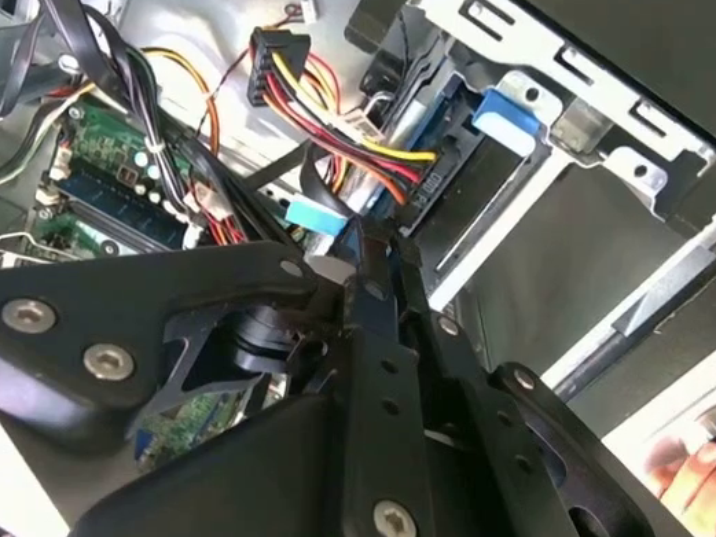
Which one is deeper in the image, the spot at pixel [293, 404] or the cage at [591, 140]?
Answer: cage at [591, 140]
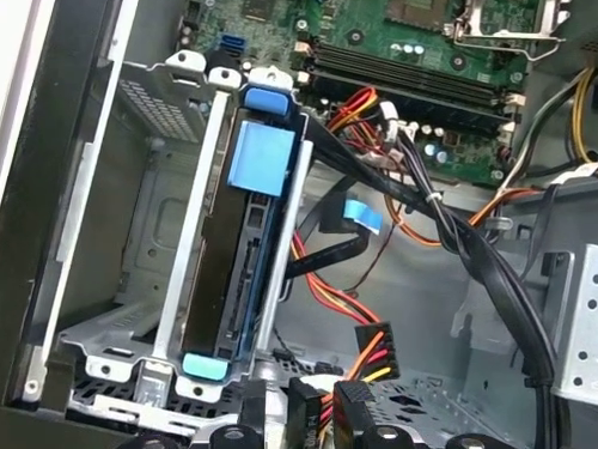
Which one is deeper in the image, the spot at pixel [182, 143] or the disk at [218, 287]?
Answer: spot at pixel [182, 143]
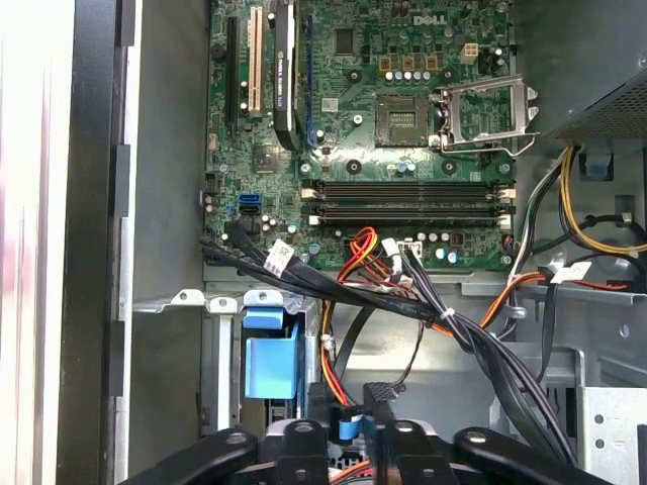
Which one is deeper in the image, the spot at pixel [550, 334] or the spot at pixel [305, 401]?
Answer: spot at pixel [550, 334]
